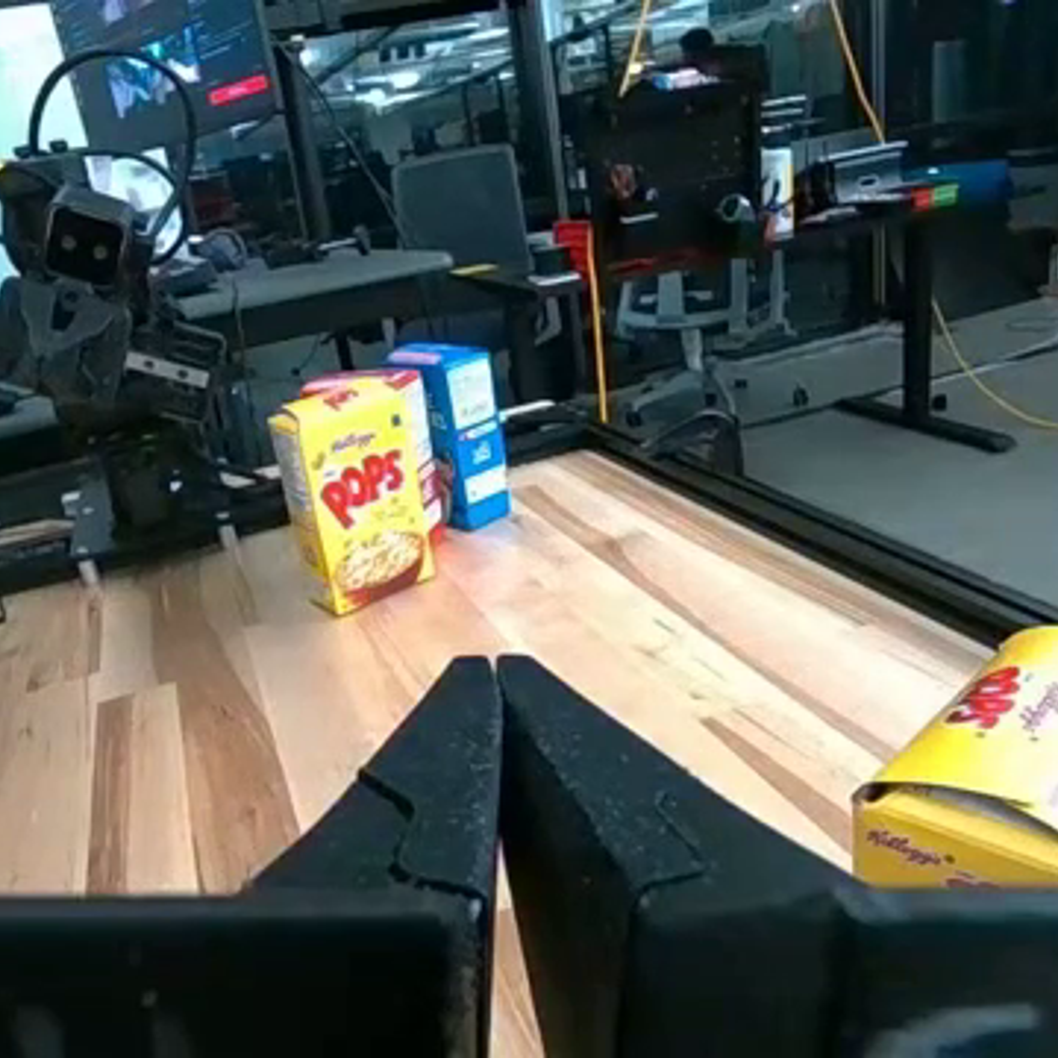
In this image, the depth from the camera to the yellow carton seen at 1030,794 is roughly 6.6 inches.
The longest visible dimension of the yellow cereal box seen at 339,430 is 5.2 inches.
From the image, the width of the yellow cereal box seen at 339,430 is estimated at 3.3 inches.
